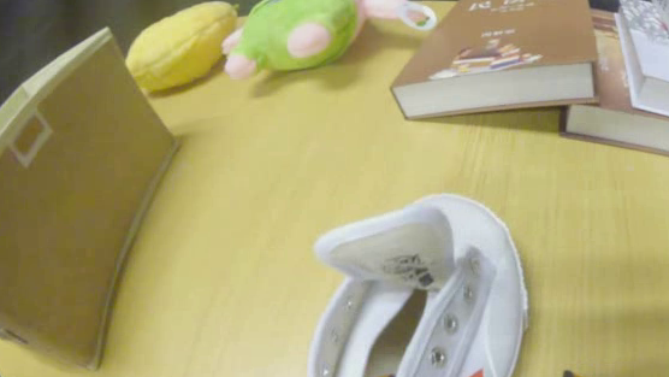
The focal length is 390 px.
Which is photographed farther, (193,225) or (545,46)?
(193,225)

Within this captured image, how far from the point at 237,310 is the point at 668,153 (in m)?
0.37

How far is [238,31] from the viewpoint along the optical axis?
467 millimetres

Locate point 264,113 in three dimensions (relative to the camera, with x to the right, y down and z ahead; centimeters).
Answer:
(-8.2, -9.2, 42.5)

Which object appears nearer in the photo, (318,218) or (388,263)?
(388,263)

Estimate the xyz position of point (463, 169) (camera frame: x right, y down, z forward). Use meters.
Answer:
(0.099, -0.018, 0.293)

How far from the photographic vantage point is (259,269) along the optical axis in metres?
0.28

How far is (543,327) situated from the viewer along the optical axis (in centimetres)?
18.8

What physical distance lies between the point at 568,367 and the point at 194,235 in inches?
11.94

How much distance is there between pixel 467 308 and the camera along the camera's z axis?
6.40 inches

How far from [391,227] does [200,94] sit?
454 millimetres

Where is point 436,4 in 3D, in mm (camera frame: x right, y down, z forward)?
(133, -347, 569)

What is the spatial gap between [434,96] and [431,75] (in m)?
0.02

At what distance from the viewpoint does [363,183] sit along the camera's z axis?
31.1 centimetres

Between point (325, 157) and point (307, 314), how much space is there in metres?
0.16

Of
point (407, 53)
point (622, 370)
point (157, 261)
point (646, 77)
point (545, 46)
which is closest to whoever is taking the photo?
point (622, 370)

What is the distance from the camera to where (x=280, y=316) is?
9.87 inches

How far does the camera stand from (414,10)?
16.05 inches

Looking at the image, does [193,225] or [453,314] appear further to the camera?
[193,225]

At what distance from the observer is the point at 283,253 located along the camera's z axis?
0.29 meters

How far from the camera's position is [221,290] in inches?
11.02

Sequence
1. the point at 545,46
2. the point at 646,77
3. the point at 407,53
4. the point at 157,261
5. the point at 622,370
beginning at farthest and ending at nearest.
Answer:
the point at 407,53, the point at 157,261, the point at 545,46, the point at 646,77, the point at 622,370

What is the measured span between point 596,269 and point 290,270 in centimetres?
20.7
